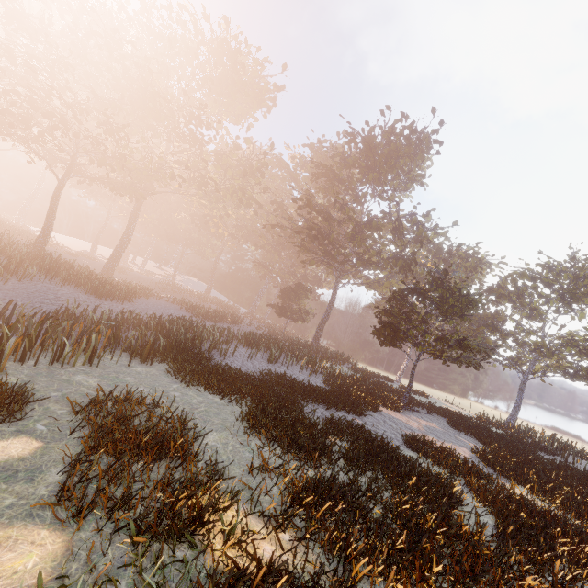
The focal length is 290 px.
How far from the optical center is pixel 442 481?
8219mm

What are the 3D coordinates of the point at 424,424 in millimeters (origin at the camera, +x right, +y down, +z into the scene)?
(6885, 6885, 15461)

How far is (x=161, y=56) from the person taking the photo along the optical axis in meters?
31.3

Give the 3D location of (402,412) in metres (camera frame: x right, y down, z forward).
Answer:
(6.17, 6.75, 16.67)

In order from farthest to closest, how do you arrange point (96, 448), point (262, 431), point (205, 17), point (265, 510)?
point (205, 17) > point (262, 431) > point (96, 448) > point (265, 510)

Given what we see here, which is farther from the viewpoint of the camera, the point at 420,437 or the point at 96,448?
the point at 420,437

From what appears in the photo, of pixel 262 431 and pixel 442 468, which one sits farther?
pixel 442 468

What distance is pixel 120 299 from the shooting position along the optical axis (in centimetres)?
2512

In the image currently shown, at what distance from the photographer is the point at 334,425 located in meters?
9.92

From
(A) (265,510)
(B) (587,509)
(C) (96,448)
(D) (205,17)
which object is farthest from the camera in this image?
(D) (205,17)

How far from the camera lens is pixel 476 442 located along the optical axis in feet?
50.1

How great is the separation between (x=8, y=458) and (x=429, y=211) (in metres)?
28.6

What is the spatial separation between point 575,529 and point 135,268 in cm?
7159

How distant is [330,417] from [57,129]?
94.6ft

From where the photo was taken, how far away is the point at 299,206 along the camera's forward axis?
27422 millimetres

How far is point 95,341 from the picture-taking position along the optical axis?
9.33m

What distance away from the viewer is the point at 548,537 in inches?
252

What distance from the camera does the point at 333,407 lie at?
42.9 ft

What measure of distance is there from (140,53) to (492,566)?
44550mm

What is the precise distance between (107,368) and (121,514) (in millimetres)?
6321

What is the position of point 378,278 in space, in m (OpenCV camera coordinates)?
(10.39, -1.85, 35.94)

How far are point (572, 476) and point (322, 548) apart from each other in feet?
55.7
